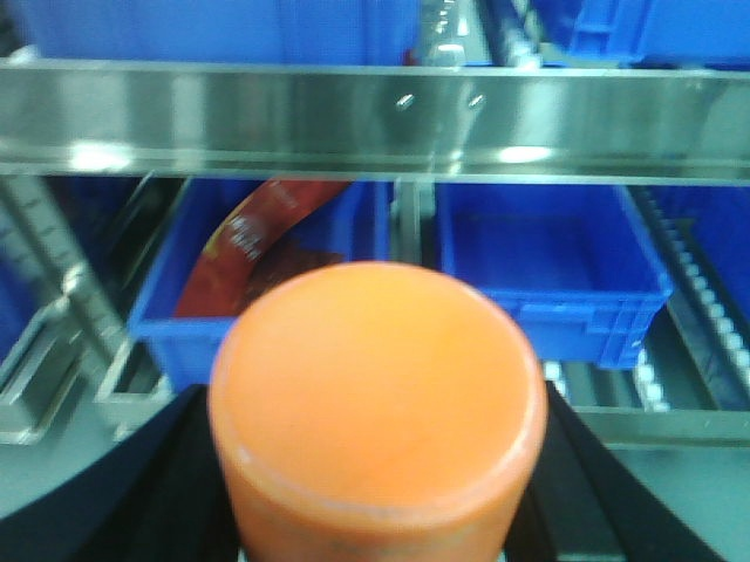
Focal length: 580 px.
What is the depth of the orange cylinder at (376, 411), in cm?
8.3
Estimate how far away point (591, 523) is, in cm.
7.4
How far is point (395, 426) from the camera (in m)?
0.078
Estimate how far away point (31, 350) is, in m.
1.006
